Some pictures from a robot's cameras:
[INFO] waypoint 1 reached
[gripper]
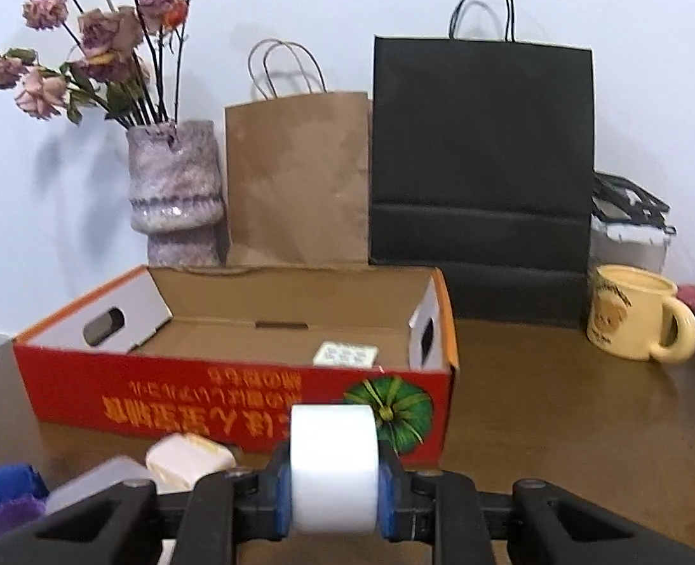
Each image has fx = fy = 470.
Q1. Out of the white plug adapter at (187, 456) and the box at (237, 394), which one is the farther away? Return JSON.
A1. {"result": "box"}

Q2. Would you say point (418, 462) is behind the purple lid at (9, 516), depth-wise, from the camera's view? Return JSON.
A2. {"result": true}

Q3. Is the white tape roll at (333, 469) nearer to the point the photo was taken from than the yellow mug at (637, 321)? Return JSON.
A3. {"result": true}

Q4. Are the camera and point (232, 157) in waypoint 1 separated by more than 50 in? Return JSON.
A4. {"result": false}

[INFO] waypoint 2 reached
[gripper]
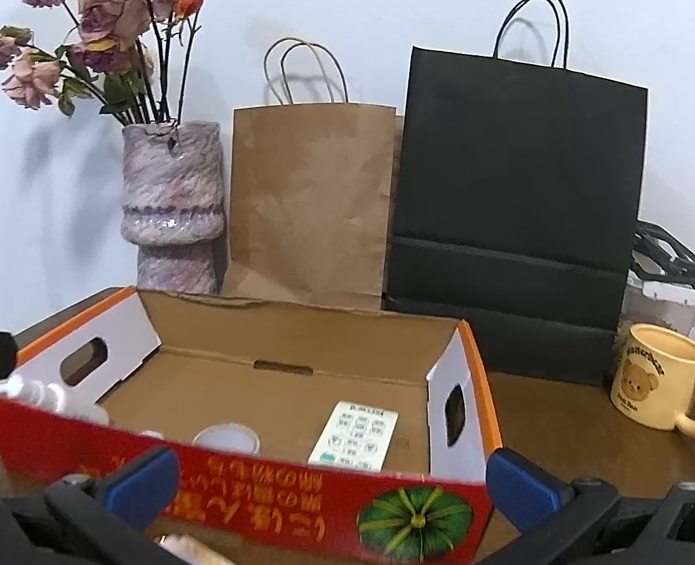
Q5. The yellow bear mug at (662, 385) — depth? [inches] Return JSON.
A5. {"result_in": 14.3}

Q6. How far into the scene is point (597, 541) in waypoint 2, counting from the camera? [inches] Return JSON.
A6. {"result_in": 2.8}

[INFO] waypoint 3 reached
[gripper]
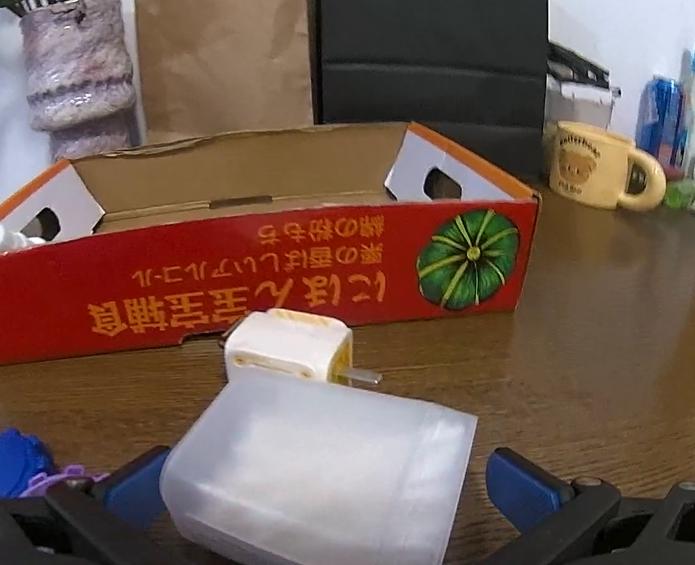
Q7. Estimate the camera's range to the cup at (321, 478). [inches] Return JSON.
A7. {"result_in": 4.2}

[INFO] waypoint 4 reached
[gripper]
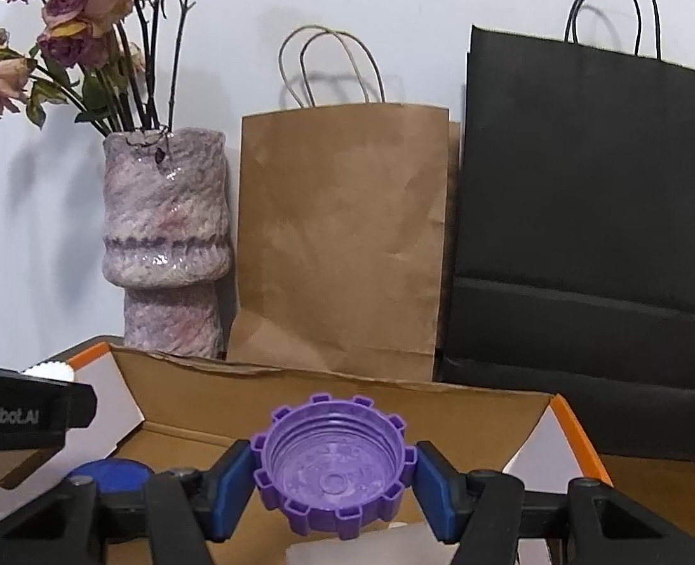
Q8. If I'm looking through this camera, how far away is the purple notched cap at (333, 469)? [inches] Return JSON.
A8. {"result_in": 5.3}

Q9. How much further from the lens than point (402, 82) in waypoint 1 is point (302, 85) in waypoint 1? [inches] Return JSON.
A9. {"result_in": 4.8}

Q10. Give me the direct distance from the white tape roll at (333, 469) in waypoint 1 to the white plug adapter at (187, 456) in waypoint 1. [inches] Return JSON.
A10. {"result_in": 5.8}

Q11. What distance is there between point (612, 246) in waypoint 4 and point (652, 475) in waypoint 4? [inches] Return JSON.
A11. {"result_in": 7.2}

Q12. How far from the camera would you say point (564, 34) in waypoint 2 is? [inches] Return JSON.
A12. {"result_in": 18.7}

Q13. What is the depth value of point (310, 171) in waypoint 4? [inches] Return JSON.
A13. {"result_in": 16.5}

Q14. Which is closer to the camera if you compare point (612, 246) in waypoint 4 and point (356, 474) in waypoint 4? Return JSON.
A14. {"result": "point (356, 474) in waypoint 4"}

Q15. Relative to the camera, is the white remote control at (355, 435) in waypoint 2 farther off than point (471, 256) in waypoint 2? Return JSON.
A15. {"result": false}

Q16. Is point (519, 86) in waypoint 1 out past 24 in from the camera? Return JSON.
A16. {"result": false}

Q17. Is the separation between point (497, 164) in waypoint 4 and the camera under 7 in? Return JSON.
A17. {"result": false}

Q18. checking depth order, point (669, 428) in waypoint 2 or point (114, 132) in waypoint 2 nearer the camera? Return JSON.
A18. {"result": "point (669, 428) in waypoint 2"}

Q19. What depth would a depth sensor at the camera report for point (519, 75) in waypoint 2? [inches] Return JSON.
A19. {"result_in": 16.4}

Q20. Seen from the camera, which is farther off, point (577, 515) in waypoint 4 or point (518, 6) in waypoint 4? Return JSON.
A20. {"result": "point (518, 6) in waypoint 4"}

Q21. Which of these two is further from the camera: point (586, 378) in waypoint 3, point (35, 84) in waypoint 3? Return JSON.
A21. {"result": "point (35, 84) in waypoint 3"}

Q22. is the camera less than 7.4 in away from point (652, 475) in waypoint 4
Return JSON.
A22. {"result": false}

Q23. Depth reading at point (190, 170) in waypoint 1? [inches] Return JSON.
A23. {"result_in": 22.8}

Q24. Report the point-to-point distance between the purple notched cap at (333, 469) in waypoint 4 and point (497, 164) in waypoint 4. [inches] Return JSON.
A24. {"result_in": 10.6}

